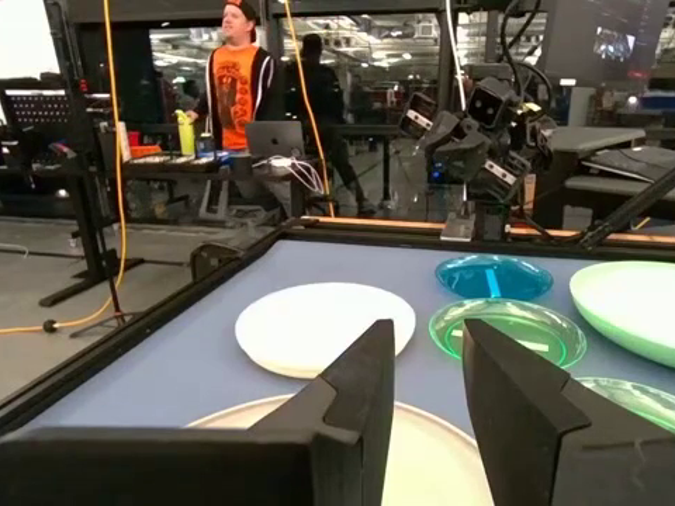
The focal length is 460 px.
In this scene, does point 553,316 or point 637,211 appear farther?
point 637,211

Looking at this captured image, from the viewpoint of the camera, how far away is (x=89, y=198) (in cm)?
249.4

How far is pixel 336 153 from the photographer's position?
3.200 metres

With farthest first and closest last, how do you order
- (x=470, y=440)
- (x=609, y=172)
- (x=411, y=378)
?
(x=609, y=172) → (x=411, y=378) → (x=470, y=440)

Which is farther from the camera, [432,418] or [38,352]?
[38,352]

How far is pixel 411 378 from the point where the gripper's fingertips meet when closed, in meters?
0.313

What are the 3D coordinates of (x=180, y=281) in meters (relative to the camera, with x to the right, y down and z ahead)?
(-0.842, 0.158, 2.572)

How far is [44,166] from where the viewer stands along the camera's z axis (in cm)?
202.0

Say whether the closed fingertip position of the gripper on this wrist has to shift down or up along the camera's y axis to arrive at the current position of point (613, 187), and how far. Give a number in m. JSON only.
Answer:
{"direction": "up", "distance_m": 0.156}

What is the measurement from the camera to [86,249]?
2.572 m

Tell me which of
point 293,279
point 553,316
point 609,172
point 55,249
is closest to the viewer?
point 553,316

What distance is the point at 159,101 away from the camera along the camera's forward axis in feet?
10.604

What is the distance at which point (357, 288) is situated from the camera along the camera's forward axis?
0.557m

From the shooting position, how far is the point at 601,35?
955mm

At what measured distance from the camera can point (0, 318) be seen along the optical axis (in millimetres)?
2209

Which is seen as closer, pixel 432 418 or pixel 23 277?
pixel 432 418

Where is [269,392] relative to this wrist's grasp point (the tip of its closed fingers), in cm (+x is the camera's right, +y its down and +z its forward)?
(-7.9, 10.1, 29.2)

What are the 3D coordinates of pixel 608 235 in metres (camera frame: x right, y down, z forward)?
(0.423, -0.028, 0.670)

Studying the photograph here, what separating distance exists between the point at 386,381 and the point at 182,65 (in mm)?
3464

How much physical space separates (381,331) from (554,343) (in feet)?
1.347

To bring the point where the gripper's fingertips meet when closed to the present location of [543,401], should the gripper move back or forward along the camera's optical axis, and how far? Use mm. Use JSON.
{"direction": "back", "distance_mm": 44}

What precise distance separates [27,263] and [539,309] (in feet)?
10.366

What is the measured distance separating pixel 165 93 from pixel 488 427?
3.537 meters

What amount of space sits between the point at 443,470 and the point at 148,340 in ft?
1.086

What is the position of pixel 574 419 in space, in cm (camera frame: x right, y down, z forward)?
(3.2, 2.3, 5.8)

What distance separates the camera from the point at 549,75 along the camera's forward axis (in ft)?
2.960

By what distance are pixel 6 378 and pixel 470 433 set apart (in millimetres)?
1927
